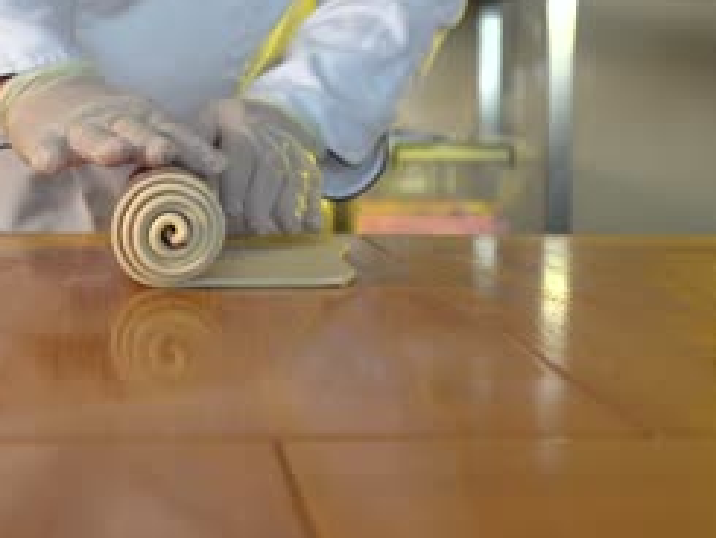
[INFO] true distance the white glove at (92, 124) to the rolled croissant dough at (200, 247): 0.21 meters
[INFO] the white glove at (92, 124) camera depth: 1.69 meters
